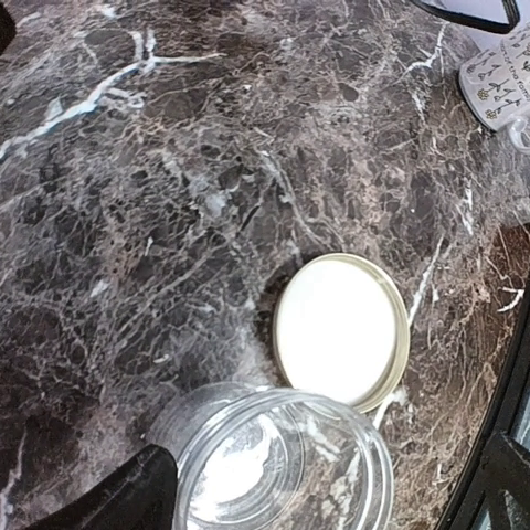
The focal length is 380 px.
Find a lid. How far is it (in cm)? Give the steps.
Pixel: (339, 329)
Opposite edges: (319, 393), (368, 260)
Size in pixels = sqrt((368 - 319)^2 + (393 - 260)^2) = 142 px
Actual size: about 7.7 cm
Distance = focal length * actual size / size in pixels = 380 * 7.7 / 142 = 20.6 cm
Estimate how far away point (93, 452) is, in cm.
12.5
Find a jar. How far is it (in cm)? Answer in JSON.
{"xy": [276, 464], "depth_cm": 16.8}
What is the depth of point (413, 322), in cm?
23.6
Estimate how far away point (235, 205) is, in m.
0.184
